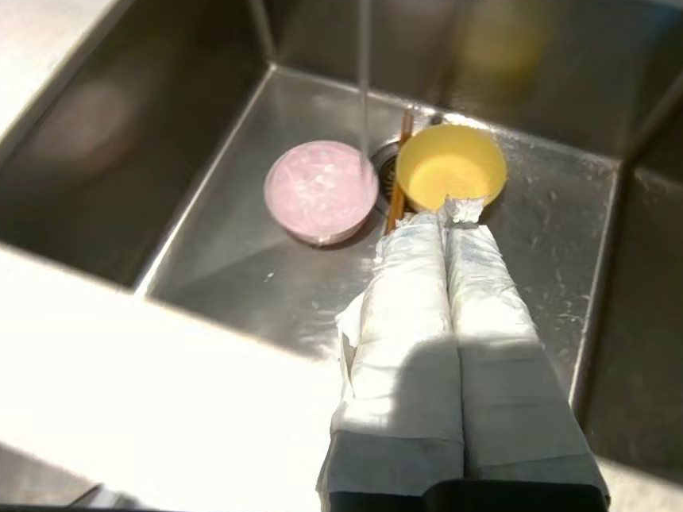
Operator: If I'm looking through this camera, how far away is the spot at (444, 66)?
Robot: 0.587 metres
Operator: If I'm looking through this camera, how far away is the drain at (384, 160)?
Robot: 0.633 metres
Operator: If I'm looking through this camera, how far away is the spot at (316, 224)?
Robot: 0.575 metres
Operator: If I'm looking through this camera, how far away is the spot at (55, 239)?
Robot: 0.475 metres
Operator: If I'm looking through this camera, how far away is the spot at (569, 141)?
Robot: 0.601 metres
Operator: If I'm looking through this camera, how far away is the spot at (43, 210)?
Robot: 0.455 metres
